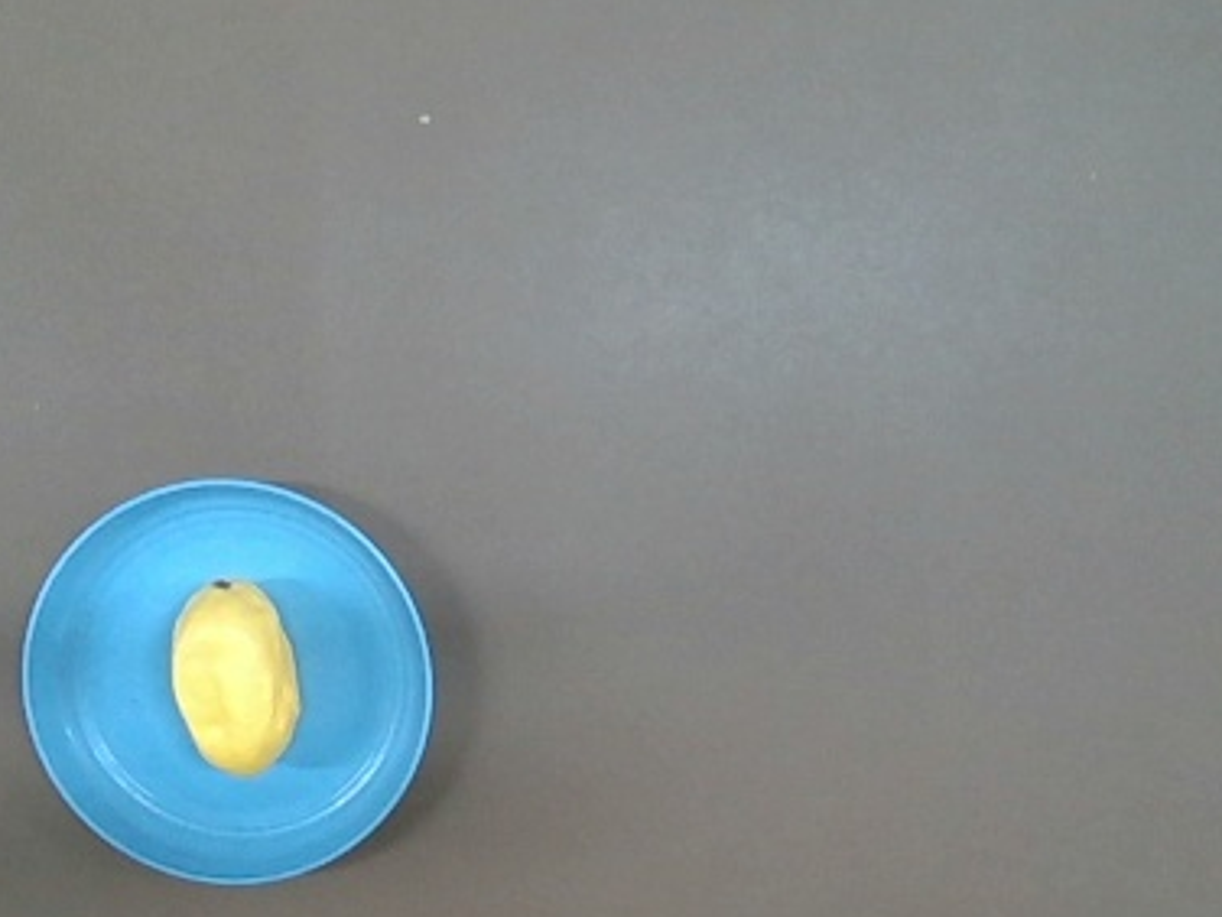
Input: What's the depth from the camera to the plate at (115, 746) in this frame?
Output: The plate at (115, 746) is at a depth of 61.8 centimetres.
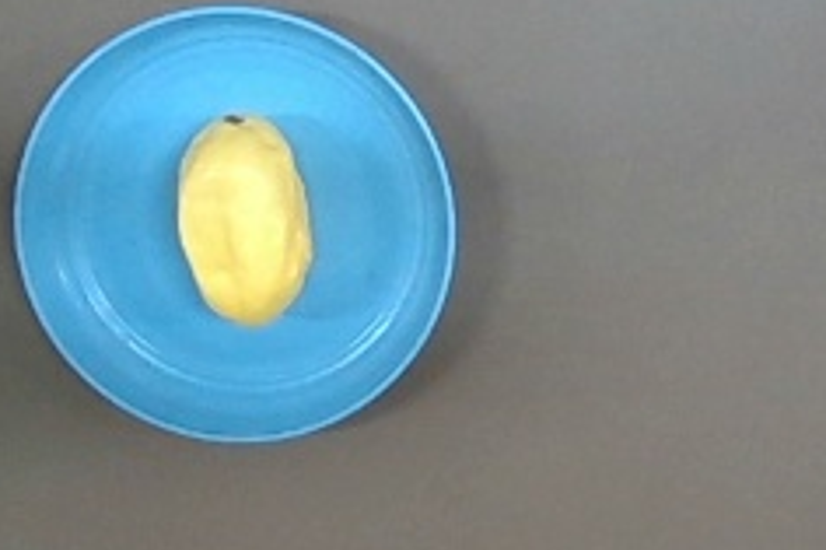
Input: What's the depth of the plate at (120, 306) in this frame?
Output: The plate at (120, 306) is at a depth of 62.0 centimetres.
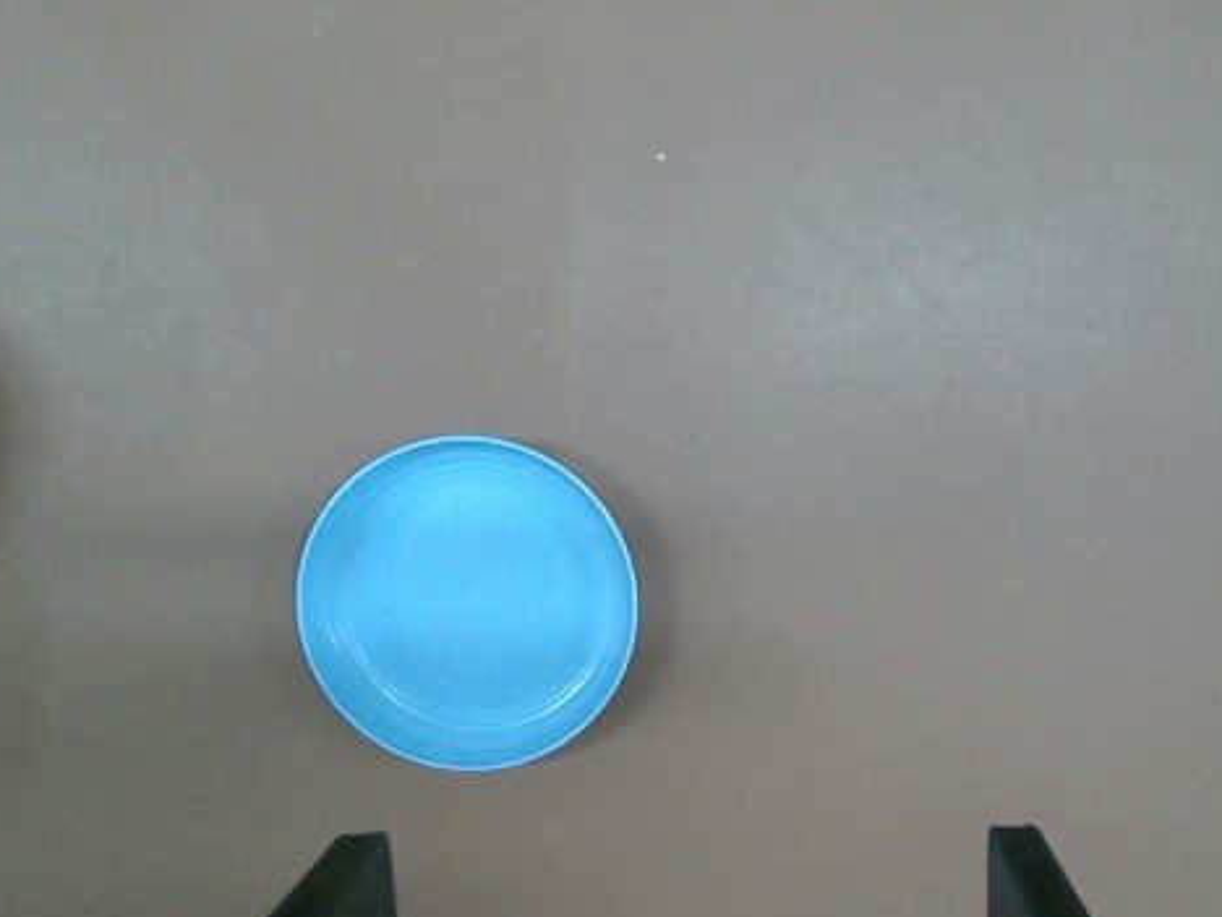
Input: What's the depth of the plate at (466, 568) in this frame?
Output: The plate at (466, 568) is at a depth of 59.5 centimetres.
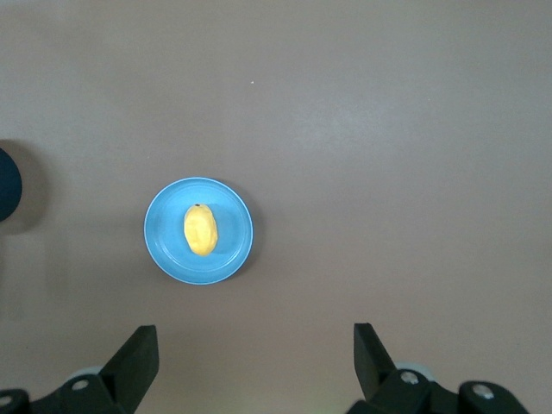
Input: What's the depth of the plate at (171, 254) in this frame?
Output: The plate at (171, 254) is at a depth of 62.1 centimetres.
